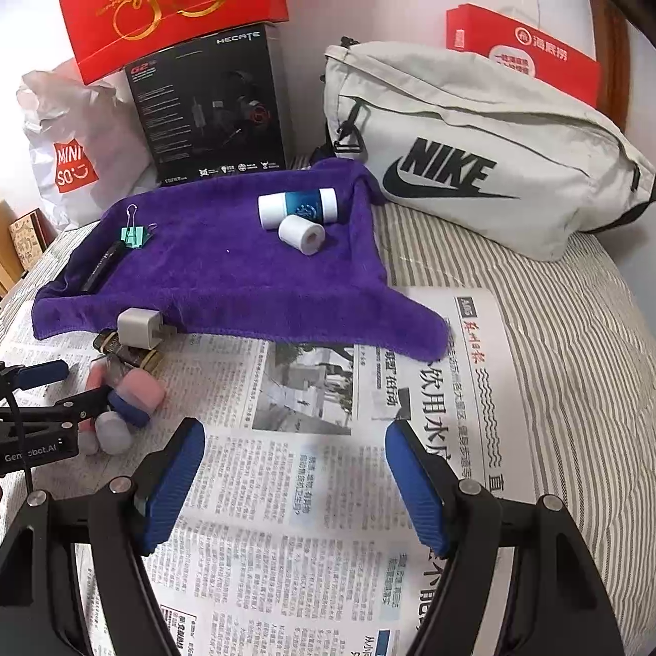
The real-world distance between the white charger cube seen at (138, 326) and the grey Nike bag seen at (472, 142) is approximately 331mm.
